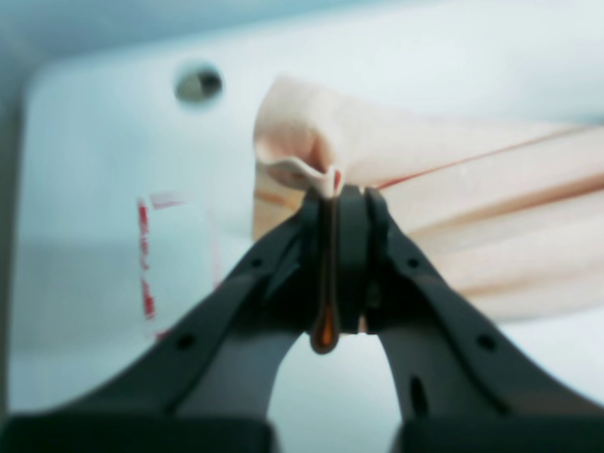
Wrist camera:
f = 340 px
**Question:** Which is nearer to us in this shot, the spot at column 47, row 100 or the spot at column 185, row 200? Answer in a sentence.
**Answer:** From the camera's viewpoint, the closer of the spot at column 47, row 100 and the spot at column 185, row 200 is the spot at column 185, row 200.

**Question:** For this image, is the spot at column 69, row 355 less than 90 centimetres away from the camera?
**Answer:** Yep.

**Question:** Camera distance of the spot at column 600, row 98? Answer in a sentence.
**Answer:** Along the camera's viewing axis, the spot at column 600, row 98 is 37 centimetres out.

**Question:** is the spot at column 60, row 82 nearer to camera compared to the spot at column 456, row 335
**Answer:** Nope.

